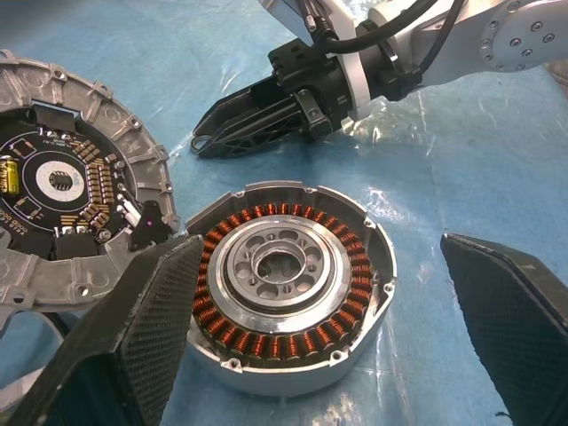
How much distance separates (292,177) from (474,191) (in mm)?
112

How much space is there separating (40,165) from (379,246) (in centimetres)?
13.0

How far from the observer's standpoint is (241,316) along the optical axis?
0.126 metres

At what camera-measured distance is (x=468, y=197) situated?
0.208 m

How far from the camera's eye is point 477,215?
0.198 meters

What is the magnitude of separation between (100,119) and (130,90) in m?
0.180

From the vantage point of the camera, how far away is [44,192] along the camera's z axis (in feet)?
0.374

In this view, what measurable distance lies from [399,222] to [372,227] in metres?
0.052

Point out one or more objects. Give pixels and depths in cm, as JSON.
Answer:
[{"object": "silver motor housing", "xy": [290, 286], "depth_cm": 13.3}]

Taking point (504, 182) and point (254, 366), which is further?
point (504, 182)

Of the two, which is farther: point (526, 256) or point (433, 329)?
point (433, 329)

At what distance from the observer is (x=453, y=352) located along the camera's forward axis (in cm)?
14.5

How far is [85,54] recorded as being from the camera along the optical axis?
342 mm

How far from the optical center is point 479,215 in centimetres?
19.8

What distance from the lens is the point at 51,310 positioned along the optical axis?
0.101m

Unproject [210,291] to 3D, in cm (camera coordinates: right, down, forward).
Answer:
(-2.9, 3.0, 13.5)

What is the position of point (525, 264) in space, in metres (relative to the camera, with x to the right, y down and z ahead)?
(0.051, 0.010, 0.073)

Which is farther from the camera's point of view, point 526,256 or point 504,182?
point 504,182
